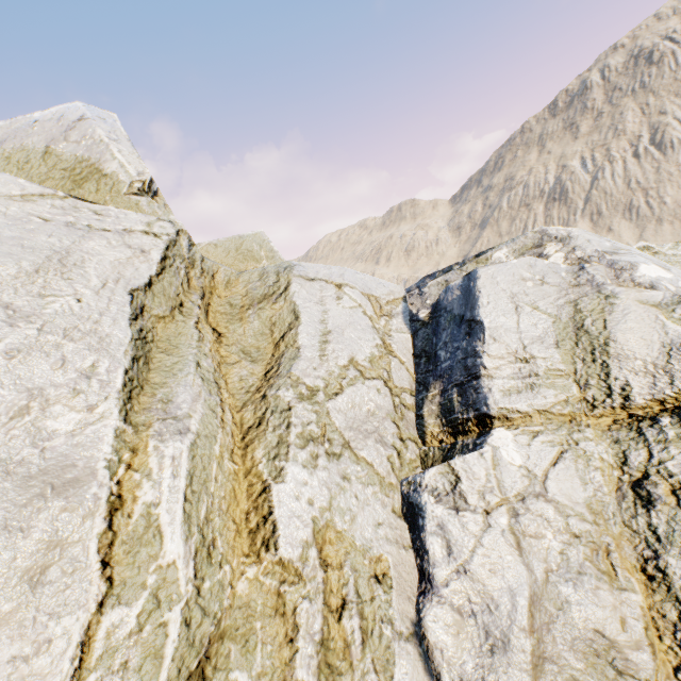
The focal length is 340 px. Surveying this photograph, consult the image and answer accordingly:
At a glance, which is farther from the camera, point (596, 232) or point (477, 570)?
point (596, 232)

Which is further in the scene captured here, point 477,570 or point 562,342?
point 562,342

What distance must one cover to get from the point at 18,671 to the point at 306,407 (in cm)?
352

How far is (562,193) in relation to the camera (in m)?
58.4

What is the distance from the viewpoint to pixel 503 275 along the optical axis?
6.18 meters

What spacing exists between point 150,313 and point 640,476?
22.1ft

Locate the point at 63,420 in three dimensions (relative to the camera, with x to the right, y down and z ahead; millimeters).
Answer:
(-2639, 765, 3242)

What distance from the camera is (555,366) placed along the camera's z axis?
5.12m

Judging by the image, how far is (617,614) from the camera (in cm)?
342

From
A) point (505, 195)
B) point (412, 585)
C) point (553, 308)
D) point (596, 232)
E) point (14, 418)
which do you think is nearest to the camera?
point (14, 418)

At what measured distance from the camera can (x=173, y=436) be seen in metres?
3.74

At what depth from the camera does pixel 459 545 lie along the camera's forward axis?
4.06 m

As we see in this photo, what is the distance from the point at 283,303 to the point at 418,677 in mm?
5666

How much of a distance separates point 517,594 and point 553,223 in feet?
218

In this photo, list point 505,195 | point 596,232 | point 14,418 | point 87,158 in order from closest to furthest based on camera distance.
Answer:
1. point 14,418
2. point 87,158
3. point 596,232
4. point 505,195

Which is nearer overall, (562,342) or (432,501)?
(432,501)

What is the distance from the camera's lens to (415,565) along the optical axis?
436 cm

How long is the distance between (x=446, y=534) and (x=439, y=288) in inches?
221

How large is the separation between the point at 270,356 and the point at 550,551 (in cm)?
475

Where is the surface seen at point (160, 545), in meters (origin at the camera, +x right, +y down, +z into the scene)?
(-1.60, 1.82, 3.02)

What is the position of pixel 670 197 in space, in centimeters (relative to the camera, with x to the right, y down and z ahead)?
(4369, -1893, 4503)

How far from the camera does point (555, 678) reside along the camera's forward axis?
334 cm

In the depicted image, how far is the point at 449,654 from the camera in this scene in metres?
3.55
